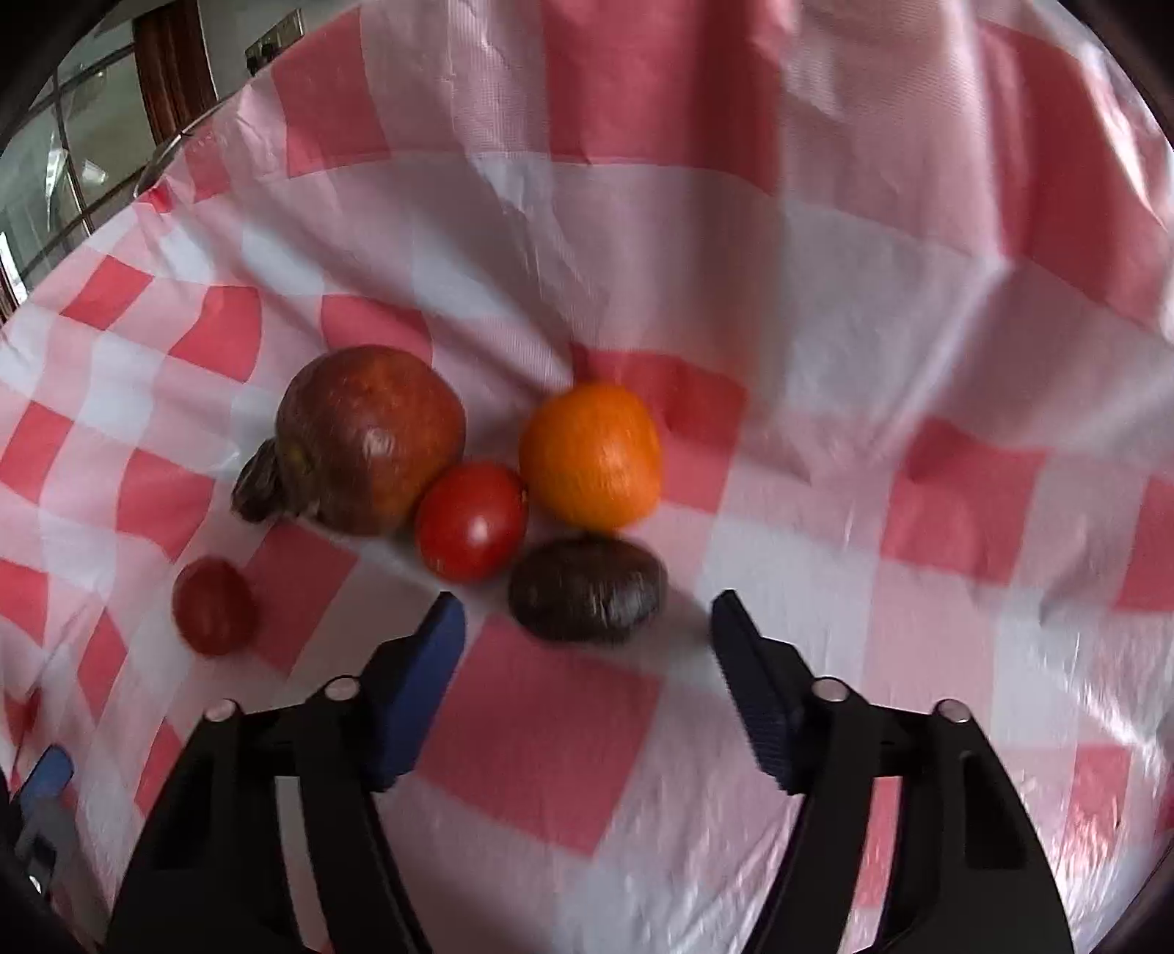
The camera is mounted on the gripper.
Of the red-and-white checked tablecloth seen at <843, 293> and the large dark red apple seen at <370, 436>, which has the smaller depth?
red-and-white checked tablecloth
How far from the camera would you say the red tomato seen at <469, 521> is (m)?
0.12
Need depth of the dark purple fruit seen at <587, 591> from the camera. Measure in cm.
10
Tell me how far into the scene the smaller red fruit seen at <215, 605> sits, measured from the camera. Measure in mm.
112
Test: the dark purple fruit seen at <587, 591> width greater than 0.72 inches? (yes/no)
Yes
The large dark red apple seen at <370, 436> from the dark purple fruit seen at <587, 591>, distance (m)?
0.07
